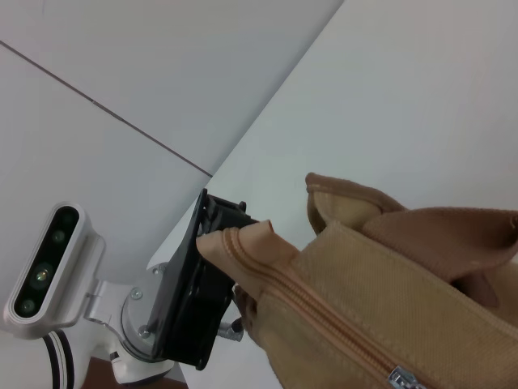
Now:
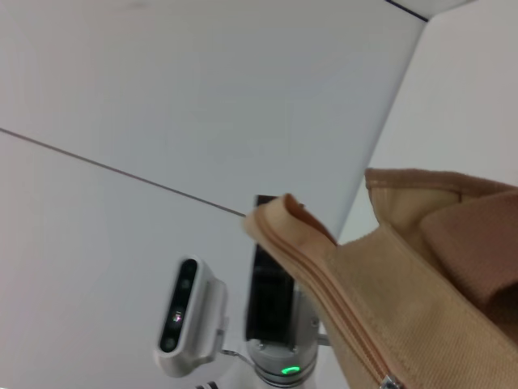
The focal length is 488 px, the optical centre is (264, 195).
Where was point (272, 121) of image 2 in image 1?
[182, 31]
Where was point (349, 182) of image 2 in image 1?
[245, 122]
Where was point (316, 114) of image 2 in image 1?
[232, 39]
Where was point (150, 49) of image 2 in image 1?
out of view
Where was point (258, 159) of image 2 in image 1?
[156, 70]
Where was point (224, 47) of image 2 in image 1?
out of view
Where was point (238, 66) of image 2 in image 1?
out of view
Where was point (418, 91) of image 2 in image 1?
[342, 52]
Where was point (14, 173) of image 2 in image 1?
out of view
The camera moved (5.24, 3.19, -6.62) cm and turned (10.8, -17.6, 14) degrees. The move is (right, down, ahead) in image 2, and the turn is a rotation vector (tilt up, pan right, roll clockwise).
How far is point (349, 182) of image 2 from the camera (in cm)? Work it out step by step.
Match in image 1: (245, 122)
Lens distortion: small
With the camera's turn undone = (245, 122) rotated by (-10.8, 17.6, -14) degrees = (390, 202)
Disparity in x = 390 − 349 = 41 px
Pixels from centre = 390 − 264 = 126 px
Depth = (focal length × move right − pixels from centre × move ahead) / disparity = (488 × 5.24 − 126 × (-6.62)) / 41 = (2557.12 − (-834.12)) / 41 = 3391.24 / 41 = 82.7 cm
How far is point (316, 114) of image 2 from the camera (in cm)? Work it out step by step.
Match in image 1: (232, 39)
Lens distortion: small
With the camera's turn undone = (232, 39) rotated by (-10.8, 17.6, -14) degrees = (356, 128)
Disparity in x = 356 − 316 = 40 px
Pixels from centre = 356 − 264 = 92 px
Depth = (focal length × move right − pixels from centre × move ahead) / disparity = (488 × 5.24 − 92 × (-6.62)) / 40 = (2557.12 − (-609.04)) / 40 = 3166.16 / 40 = 79.2 cm
